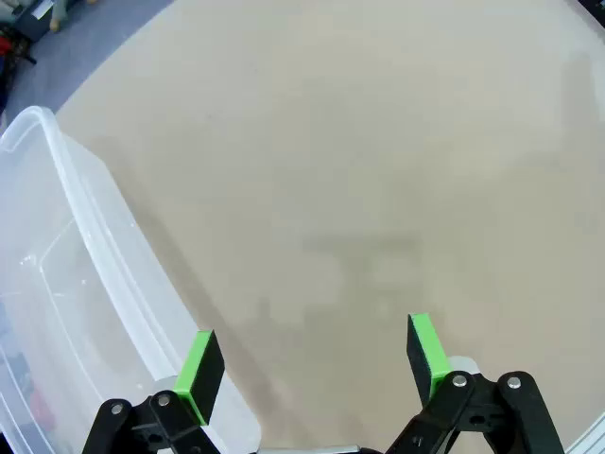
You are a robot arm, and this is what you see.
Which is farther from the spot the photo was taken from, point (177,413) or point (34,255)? point (34,255)
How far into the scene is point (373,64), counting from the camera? 26.4cm
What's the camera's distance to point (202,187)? 27.5cm
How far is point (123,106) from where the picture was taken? 30.2cm
